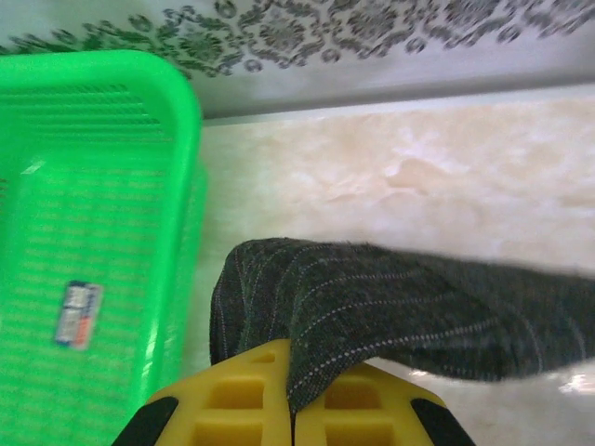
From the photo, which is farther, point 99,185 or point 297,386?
point 99,185

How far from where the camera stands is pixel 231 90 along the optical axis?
0.307 m

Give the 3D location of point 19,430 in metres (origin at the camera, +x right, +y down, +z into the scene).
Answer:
(-0.228, 0.171, 0.303)

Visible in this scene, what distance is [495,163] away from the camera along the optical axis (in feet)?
0.876

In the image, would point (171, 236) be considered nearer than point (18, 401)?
Yes

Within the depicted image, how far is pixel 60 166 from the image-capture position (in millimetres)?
348

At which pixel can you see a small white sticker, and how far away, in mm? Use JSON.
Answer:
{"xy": [77, 314], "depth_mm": 311}

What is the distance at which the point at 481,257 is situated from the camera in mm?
256

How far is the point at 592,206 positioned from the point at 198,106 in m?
0.271

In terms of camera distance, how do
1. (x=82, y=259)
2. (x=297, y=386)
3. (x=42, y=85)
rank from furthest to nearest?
(x=82, y=259), (x=42, y=85), (x=297, y=386)

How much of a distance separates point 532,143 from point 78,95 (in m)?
0.334

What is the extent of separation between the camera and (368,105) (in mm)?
298

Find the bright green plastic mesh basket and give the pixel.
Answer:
[177,139]

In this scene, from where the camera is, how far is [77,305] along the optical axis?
1.027 feet

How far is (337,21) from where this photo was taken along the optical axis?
9.27 inches

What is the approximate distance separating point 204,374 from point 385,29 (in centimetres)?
24.5

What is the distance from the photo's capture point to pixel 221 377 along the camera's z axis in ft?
0.233

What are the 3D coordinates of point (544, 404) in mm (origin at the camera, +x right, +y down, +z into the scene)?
(161, 114, 230)

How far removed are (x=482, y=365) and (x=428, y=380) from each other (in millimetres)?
199
